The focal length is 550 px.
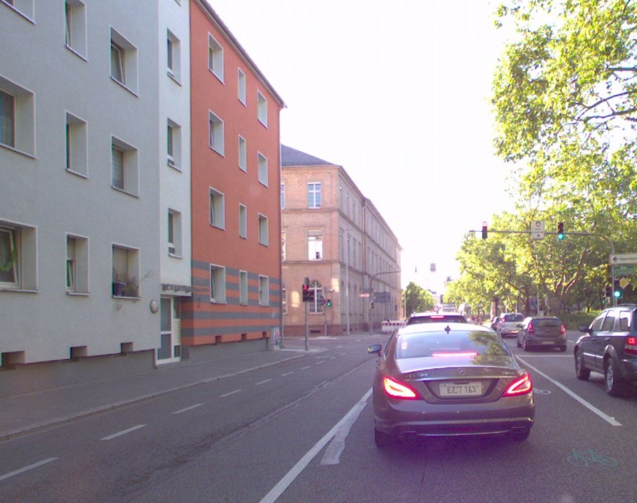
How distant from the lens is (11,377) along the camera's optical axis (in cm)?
1236

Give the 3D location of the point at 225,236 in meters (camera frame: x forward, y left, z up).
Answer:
(22.59, 3.25, 0.48)

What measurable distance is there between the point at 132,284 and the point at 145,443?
9.32m

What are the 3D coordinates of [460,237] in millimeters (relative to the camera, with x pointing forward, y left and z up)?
(69664, -18402, 1879)

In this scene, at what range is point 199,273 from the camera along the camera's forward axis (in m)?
20.2

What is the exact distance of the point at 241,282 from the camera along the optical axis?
24449 mm

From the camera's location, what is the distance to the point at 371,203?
5970 cm

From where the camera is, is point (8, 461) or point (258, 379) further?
point (258, 379)

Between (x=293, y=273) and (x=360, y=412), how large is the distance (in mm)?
37571

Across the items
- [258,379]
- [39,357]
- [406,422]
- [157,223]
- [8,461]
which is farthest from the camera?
[157,223]

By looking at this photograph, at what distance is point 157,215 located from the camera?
17.7 m

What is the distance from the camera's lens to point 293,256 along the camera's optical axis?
46511mm

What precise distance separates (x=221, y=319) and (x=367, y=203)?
39175 millimetres

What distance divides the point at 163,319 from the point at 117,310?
3.02 metres

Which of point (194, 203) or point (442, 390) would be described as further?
point (194, 203)

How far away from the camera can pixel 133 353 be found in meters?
16.5

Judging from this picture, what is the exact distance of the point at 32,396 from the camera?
1224cm

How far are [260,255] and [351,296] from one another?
25.4 metres

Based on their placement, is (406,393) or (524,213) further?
(524,213)

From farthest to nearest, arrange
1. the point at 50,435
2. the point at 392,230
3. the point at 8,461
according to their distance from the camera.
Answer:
the point at 392,230, the point at 50,435, the point at 8,461

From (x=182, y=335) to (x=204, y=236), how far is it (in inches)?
137

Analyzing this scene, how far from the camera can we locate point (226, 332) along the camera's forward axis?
2196cm

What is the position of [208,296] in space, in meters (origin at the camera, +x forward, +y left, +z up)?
(20.73, 3.62, -1.62)
